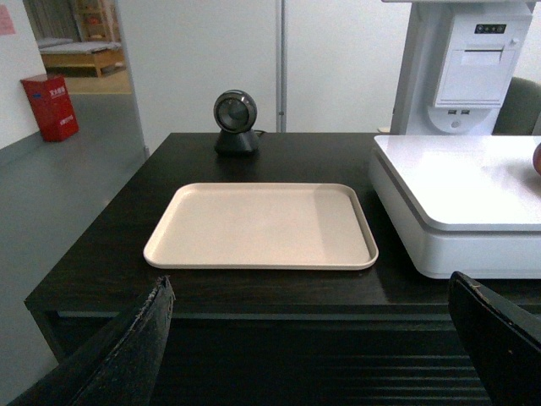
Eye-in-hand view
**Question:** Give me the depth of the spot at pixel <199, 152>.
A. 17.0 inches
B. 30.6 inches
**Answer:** B. 30.6 inches

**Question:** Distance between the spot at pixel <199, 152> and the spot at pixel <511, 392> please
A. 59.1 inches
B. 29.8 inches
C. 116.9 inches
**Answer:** B. 29.8 inches

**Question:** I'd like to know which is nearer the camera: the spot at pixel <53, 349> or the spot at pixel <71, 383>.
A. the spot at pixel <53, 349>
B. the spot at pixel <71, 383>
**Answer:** B. the spot at pixel <71, 383>

